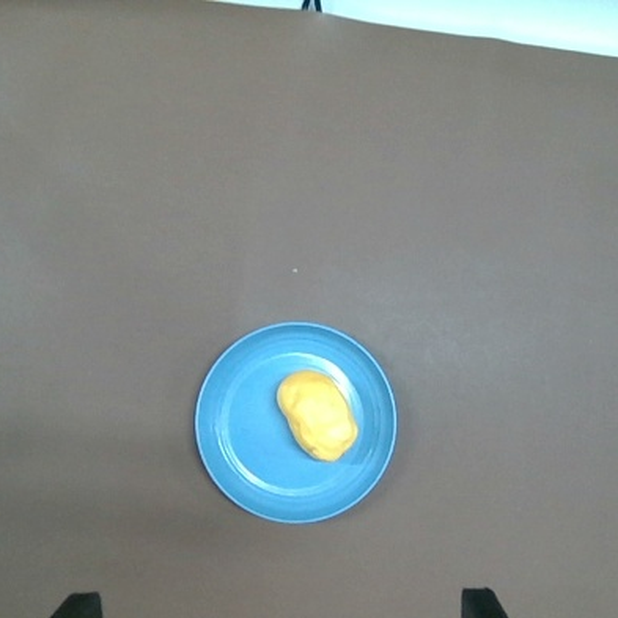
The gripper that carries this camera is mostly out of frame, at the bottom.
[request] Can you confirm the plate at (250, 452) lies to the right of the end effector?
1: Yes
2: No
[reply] 2
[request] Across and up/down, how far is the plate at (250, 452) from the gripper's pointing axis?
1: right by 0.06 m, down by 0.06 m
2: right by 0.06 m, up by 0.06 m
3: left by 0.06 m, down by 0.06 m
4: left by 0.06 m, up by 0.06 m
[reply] 3
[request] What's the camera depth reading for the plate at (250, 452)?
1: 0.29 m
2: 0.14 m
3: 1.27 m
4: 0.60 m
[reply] 4
